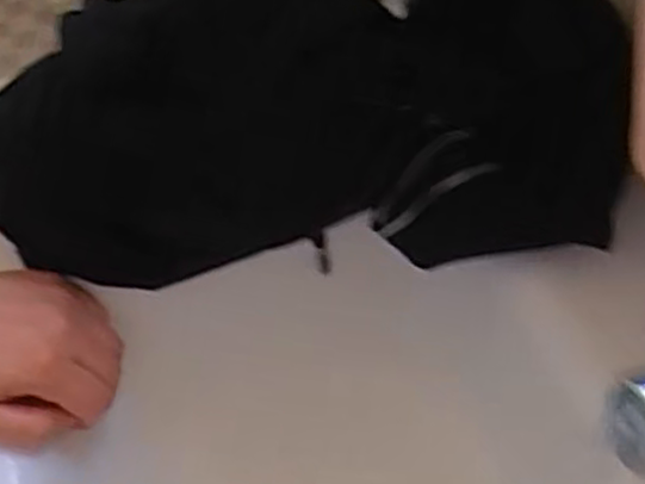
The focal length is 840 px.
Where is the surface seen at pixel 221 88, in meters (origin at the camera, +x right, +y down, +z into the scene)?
(-0.057, -0.086, 0.476)

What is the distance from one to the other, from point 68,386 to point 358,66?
237mm

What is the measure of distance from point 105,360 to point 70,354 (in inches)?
1.06

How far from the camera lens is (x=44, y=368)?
18.04 inches

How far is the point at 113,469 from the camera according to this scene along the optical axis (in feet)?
1.895

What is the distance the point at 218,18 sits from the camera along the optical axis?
47.3cm

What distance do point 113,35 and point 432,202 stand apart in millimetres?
201

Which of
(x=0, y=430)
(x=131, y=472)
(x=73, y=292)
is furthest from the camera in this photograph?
(x=131, y=472)

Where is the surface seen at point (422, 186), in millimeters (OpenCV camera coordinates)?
(60, -33, 499)

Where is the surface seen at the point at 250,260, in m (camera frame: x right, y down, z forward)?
(-0.046, 0.012, 0.546)

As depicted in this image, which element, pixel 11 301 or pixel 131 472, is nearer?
pixel 11 301

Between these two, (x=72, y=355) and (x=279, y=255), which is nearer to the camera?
(x=72, y=355)

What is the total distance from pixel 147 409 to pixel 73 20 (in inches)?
10.26

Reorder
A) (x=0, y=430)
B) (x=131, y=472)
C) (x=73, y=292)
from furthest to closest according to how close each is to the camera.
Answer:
1. (x=131, y=472)
2. (x=73, y=292)
3. (x=0, y=430)

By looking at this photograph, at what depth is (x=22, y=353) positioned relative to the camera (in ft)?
1.504

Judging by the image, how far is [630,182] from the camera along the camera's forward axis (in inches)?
17.40

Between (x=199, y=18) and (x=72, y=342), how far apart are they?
0.632 ft

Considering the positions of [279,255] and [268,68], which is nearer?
[268,68]

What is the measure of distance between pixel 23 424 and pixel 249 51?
0.769ft

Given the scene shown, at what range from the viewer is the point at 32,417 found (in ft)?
1.526

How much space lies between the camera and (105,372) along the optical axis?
489mm

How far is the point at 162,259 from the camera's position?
1.627 ft

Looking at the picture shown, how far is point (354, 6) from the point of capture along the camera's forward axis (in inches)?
18.80
